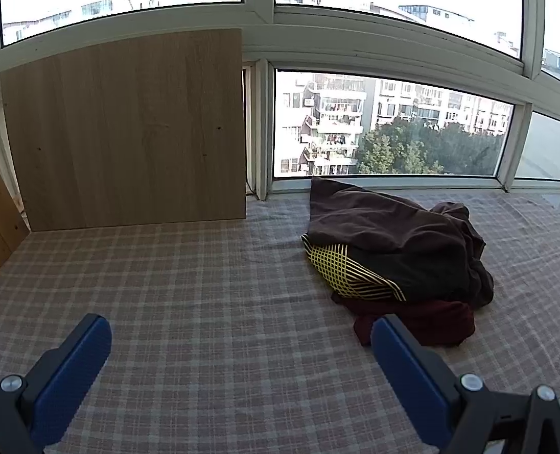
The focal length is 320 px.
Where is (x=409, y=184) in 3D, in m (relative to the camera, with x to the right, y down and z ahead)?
(0.378, -0.122, 0.858)

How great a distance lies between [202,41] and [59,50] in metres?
0.317

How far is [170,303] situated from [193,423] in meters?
0.214

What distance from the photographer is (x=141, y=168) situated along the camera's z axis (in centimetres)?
60.0

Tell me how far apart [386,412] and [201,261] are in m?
0.410

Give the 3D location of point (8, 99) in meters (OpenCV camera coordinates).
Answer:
(-0.582, -0.286, 0.453)

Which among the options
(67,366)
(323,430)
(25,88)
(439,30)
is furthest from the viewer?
(439,30)

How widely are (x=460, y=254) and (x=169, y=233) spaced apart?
569 millimetres

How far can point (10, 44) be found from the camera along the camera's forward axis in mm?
423

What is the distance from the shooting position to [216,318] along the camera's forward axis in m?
0.468

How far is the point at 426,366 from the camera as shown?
7.9cm

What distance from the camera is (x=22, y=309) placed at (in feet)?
1.367

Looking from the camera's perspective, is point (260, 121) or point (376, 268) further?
point (260, 121)

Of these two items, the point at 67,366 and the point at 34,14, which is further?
the point at 34,14

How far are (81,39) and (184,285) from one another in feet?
1.804

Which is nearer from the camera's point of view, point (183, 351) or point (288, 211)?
point (183, 351)

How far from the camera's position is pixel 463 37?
64.8 cm

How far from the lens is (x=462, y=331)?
41.4 cm

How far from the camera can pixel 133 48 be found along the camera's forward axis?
1.595ft

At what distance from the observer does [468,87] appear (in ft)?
2.241

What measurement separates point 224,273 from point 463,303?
409mm

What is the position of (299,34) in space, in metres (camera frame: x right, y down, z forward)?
(0.050, -0.390, 0.554)

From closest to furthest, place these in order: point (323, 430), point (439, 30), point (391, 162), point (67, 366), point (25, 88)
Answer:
point (67, 366)
point (323, 430)
point (25, 88)
point (439, 30)
point (391, 162)
